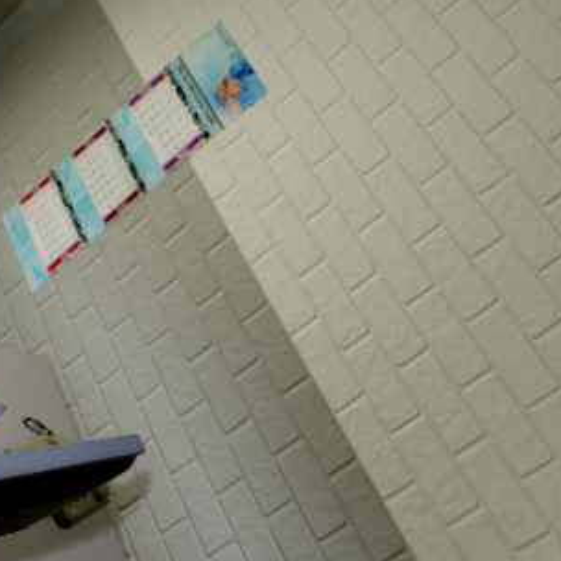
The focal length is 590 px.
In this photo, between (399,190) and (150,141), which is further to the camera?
(150,141)

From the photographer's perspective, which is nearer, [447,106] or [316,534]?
[316,534]

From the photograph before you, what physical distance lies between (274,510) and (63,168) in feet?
4.51

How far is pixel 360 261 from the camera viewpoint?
1560 mm

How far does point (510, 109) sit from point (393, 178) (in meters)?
0.33

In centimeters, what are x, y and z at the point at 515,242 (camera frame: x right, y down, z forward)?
(57, -9, 138)

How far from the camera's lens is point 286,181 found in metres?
1.75

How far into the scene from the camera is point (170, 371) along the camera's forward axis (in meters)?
1.74

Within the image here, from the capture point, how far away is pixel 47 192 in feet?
7.14

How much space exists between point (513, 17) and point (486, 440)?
3.54 ft

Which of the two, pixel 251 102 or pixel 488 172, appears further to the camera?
pixel 251 102

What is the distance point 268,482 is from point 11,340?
1072mm

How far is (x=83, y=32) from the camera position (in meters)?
2.34

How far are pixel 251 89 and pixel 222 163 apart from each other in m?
0.24

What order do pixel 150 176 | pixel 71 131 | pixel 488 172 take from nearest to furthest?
pixel 488 172
pixel 150 176
pixel 71 131

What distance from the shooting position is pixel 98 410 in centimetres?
182

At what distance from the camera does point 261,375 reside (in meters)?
1.60

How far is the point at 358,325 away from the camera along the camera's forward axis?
1.51m

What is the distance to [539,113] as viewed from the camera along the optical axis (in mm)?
1451

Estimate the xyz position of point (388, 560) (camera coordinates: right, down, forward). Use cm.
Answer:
(25, 66, 129)

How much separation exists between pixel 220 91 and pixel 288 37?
0.26m

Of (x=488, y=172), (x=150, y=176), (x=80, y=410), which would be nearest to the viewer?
(x=488, y=172)

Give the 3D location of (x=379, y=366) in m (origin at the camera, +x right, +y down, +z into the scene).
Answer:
(0.25, 0.22, 1.45)
